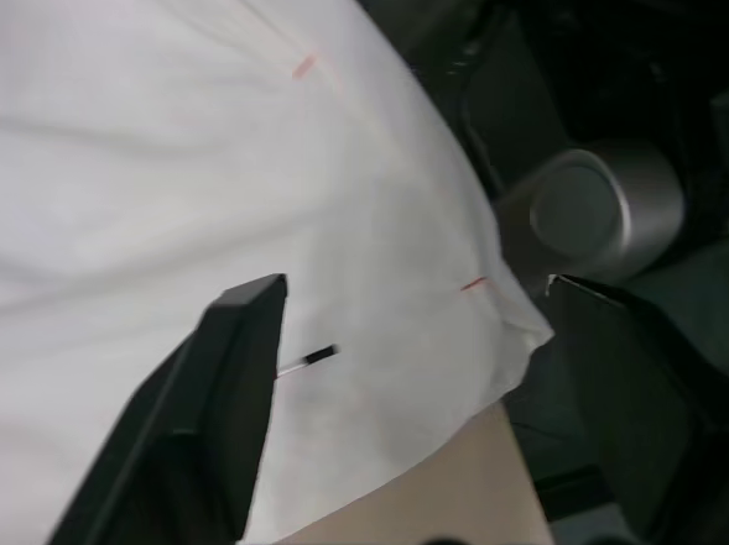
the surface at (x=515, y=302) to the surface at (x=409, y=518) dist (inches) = 3.0
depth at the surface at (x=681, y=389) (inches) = 2.5
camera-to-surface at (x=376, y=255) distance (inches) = 6.5
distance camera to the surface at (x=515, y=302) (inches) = 6.6
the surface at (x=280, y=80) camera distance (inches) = 7.2
